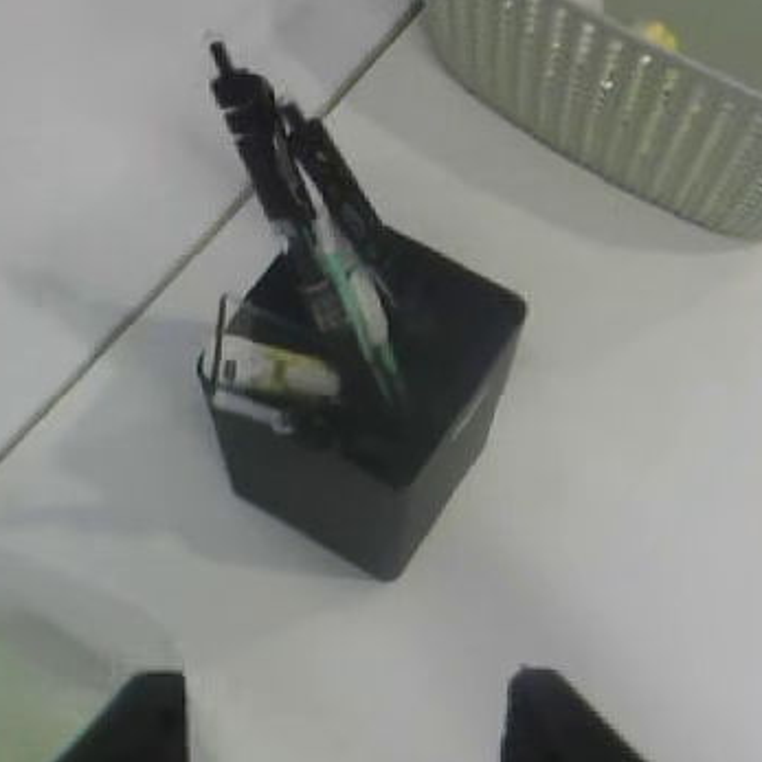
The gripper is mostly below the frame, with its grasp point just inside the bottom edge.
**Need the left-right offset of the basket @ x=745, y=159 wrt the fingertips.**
Roughly 14.7 centimetres to the right for the basket.

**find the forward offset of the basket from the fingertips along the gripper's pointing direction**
Something like 30.4 centimetres.

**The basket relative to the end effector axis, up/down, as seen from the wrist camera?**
I'd say 3.4 centimetres up.

